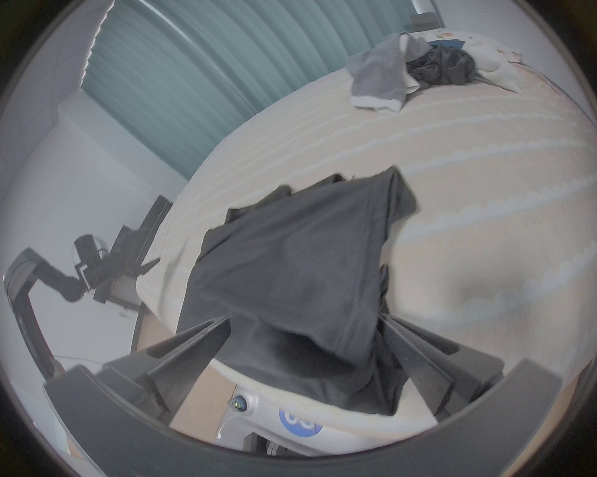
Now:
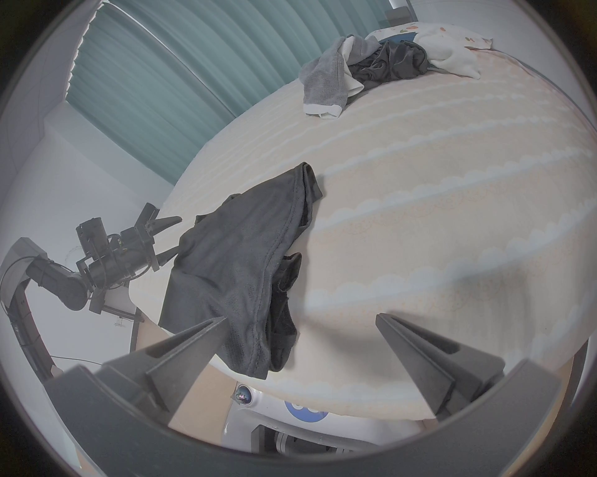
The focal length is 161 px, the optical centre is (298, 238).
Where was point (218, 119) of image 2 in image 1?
[238, 114]
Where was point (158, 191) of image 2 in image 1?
[172, 184]
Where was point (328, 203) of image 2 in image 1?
[425, 204]
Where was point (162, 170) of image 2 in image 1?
[177, 164]
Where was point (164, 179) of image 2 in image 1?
[179, 172]
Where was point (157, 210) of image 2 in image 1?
[170, 203]
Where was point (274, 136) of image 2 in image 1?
[319, 126]
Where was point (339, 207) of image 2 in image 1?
[440, 210]
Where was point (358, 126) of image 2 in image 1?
[429, 125]
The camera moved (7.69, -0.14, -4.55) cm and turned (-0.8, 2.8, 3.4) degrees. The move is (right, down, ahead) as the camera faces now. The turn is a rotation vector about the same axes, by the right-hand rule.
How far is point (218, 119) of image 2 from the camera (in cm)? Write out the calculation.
Same point in image 1: (238, 114)
Lens distortion: too large to triangulate
Estimated depth ≈ 134.4 cm
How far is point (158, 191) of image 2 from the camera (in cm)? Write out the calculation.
Same point in image 1: (172, 184)
Lens distortion: too large to triangulate
Estimated depth ≈ 189.3 cm
